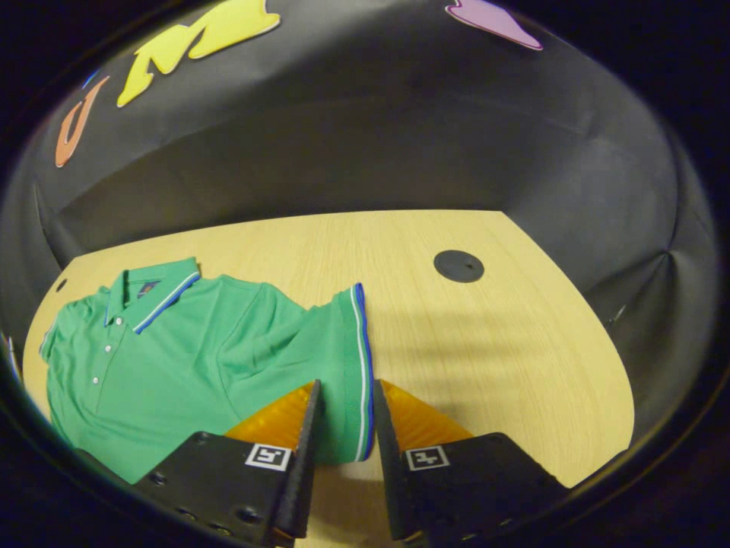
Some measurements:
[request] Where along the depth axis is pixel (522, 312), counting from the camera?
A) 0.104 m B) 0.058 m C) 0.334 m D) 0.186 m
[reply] D
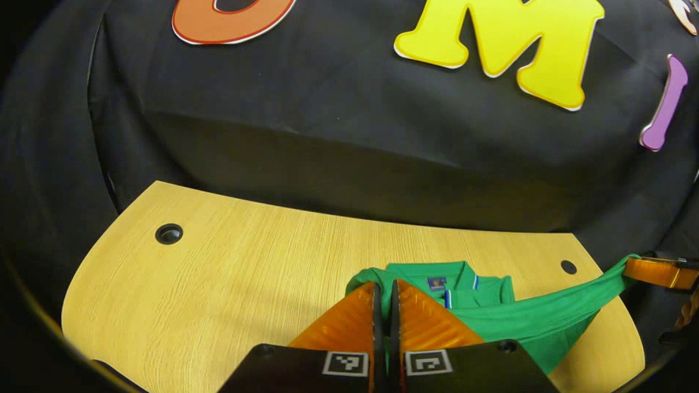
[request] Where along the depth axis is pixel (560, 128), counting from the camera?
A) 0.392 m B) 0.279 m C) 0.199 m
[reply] B
